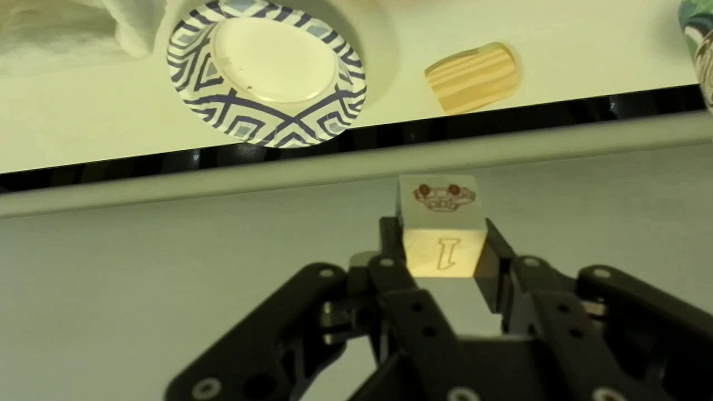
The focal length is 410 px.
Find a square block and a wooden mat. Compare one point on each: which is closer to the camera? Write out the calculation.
Square block: at (444, 253), depth ≈ 15.4 cm
Wooden mat: at (473, 79), depth ≈ 34.3 cm
Comparison: 15.4 < 34.3
Closer to the camera: square block
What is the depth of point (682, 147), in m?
0.419
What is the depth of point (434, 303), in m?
0.099
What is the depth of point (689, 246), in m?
0.366
